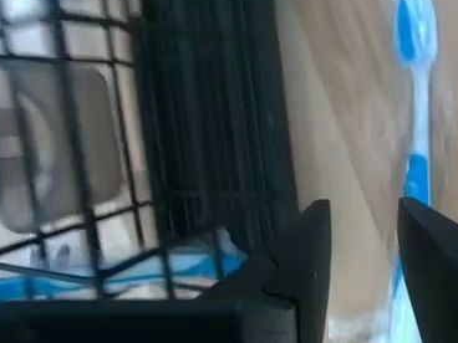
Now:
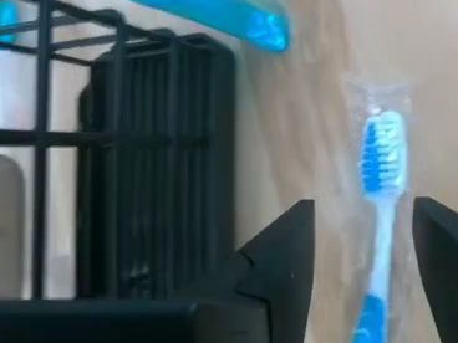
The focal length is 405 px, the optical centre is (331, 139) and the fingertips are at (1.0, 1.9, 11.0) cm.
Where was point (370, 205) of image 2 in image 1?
[407, 72]
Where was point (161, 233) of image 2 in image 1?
[224, 127]
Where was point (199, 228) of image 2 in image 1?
[257, 117]
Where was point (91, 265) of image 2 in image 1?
[167, 169]
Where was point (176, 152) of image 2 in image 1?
[229, 51]
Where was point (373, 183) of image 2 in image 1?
[409, 51]
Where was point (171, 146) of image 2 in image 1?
[224, 45]
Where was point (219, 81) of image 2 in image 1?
out of view
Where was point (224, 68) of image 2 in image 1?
out of view
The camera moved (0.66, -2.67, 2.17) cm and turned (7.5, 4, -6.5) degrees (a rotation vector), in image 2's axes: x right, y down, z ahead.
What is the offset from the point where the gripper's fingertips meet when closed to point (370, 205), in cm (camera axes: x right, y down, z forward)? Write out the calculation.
Same point in image 1: (407, 72)
Lens distortion: small
Corrected for the turn = (407, 72) rotated by (-7.5, -4, 6.5) degrees = (381, 133)
Shift in y = 133 − 205 = -72 px
Pixels from centre = 133 − 139 = -6 px
Depth = (focal length × move down − pixels from centre × move ahead) ÷ shift = (405 × (-2.67) − (-6) × 2.17) ÷ (-72) = (-1081.35 − (-13.02)) ÷ (-72) = -1068.33 ÷ (-72) = 14.8 cm
Right of the camera = (x − centre x) × depth ÷ focal length = (370 − 331) × 14.8 ÷ 405 = 1.4 cm
Down from the camera = (y − centre y) × depth ÷ focal length = (205 − 139) × 14.8 ÷ 405 = 2.4 cm
Offset = (right, down, depth) − fingertips = (1.4, 2.4, 14.8) − (1.0, 1.9, 11.0) = (0.4, 0.5, 3.8) cm
Between the fingers? no
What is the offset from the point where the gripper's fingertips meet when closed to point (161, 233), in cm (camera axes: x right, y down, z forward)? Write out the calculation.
Same point in image 1: (224, 127)
Lens distortion: small
Corrected for the turn = (224, 127) rotated by (-7.5, -4, 6.5) degrees = (192, 166)
Shift in y = 166 − 233 = -67 px
Pixels from centre = 166 − 139 = 27 px
Depth = (focal length × move down − pixels from centre × move ahead) ÷ shift = (405 × (-2.67) − 27 × 2.17) ÷ (-67) = (-1081.35 − 58.59) ÷ (-67) = -1139.94 ÷ (-67) = 17.0 cm
Right of the camera = (x − centre x) × depth ÷ focal length = (161 − 331) × 17.0 ÷ 405 = -7.1 cm
Down from the camera = (y − centre y) × depth ÷ focal length = (233 − 139) × 17.0 ÷ 405 = 3.9 cm
Offset = (right, down, depth) − fingertips = (-7.1, 3.9, 17.0) − (1.0, 1.9, 11.0) = (-8.1, 2.0, 6.0) cm
Between the fingers? no
